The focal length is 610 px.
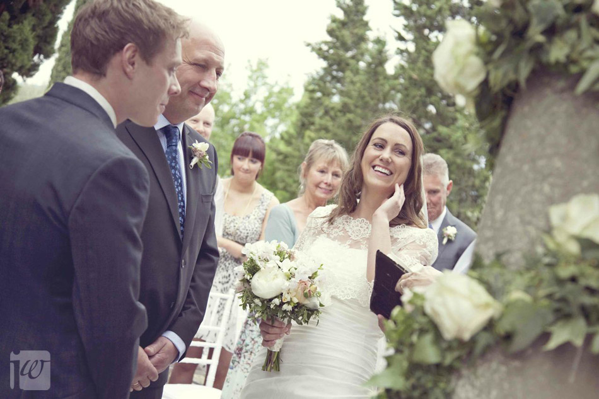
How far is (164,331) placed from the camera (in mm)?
3031

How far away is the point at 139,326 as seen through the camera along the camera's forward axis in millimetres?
2404

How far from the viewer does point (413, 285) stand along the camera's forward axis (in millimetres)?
2637

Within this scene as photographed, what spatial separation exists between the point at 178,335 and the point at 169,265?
0.39 m

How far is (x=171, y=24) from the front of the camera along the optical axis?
2.48 m

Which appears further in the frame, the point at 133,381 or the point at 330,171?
the point at 330,171

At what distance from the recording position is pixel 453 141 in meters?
22.5

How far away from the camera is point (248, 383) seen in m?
3.90

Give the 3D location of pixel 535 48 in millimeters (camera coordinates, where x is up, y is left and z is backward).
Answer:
(351, -547, -1428)

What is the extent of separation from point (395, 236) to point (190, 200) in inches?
55.8

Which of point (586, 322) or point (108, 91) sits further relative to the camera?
point (108, 91)

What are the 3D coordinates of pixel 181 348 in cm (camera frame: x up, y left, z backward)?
(-74, 59, -306)

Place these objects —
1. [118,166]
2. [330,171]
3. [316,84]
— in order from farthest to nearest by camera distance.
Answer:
1. [316,84]
2. [330,171]
3. [118,166]

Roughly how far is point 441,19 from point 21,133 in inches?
976

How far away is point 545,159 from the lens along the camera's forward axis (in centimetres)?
139

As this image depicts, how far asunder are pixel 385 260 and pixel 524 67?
1.64m

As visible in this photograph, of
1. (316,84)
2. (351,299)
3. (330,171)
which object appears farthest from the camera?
(316,84)

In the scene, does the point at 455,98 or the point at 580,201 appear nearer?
the point at 580,201

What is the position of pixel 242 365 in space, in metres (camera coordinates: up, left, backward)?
(-1.49, 0.51, -5.52)

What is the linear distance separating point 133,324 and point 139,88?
92 centimetres

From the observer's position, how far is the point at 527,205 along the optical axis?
1.41 metres

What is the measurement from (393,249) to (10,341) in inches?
91.0

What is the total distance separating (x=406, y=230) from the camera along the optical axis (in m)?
3.95
